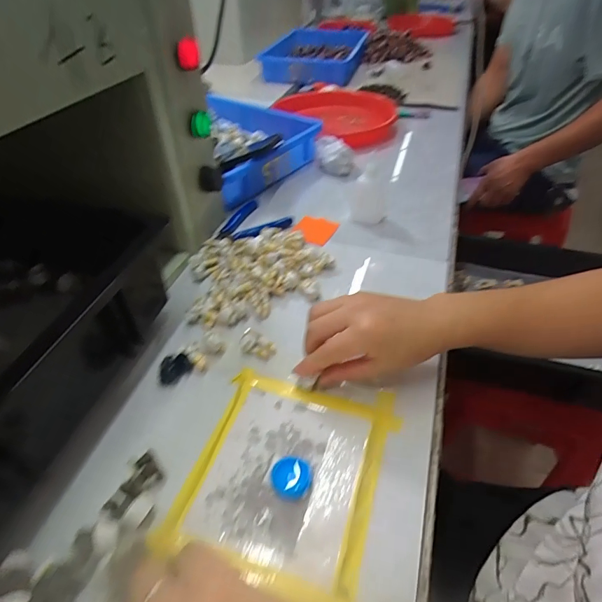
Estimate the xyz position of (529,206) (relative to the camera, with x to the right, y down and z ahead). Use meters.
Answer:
(0.599, -0.249, 1.023)

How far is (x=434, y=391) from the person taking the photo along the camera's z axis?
35.0cm

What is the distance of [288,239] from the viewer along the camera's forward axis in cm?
48.9

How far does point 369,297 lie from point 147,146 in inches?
10.89

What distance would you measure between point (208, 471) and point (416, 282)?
327mm

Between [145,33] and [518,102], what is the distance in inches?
38.85

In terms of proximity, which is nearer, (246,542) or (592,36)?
(246,542)

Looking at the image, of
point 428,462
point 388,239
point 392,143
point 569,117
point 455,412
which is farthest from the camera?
point 569,117

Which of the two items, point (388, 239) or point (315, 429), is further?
point (388, 239)

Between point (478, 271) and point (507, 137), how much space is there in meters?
0.478

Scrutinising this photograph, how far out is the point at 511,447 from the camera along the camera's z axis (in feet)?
3.689

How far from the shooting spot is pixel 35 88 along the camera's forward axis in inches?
10.66

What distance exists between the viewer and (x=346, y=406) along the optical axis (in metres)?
0.334

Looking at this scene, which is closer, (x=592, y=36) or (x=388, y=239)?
(x=388, y=239)

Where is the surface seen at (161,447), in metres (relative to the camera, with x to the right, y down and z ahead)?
(-0.111, 0.116, 0.309)

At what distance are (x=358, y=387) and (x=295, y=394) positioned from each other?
0.057 meters

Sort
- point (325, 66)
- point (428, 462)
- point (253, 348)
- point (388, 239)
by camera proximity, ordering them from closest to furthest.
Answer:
1. point (428, 462)
2. point (253, 348)
3. point (388, 239)
4. point (325, 66)

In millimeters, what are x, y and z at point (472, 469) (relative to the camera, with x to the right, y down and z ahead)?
(503, 495, 1148)

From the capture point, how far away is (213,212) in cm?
51.2

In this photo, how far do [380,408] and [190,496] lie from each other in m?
0.164

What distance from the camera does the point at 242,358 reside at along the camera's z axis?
0.372 meters

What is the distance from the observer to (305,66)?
101.7cm

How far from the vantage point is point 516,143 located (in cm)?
102.1
